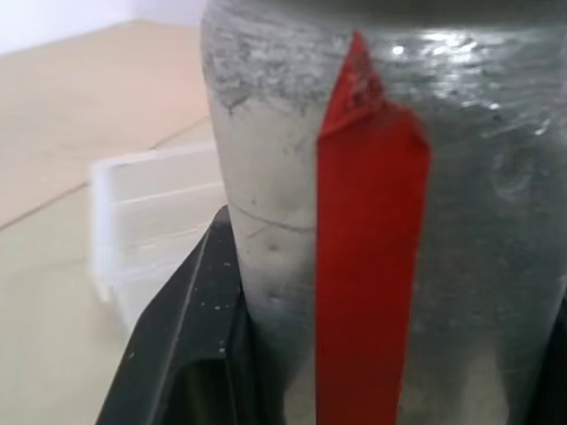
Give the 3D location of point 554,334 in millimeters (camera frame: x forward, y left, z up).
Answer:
(63, -34, -15)

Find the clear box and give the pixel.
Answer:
(145, 221)

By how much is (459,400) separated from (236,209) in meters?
0.035

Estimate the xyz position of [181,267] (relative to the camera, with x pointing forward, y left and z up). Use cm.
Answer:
(7.4, 1.4, -0.7)

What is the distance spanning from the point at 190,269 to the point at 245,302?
0.010 meters

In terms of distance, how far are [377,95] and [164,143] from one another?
1.130 feet

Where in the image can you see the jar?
(409,240)

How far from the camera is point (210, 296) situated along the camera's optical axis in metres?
0.068

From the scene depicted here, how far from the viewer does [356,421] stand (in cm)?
6.4

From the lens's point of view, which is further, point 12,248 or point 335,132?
point 12,248

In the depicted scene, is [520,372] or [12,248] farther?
[12,248]

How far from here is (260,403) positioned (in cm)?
7.2

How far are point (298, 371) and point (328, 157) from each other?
0.027m

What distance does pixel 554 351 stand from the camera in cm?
6.3

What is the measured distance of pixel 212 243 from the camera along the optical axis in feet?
0.253

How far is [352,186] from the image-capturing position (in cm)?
5.7

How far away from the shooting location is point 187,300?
0.223 ft

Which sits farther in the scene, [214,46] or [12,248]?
[12,248]

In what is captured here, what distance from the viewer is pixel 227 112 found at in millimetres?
61
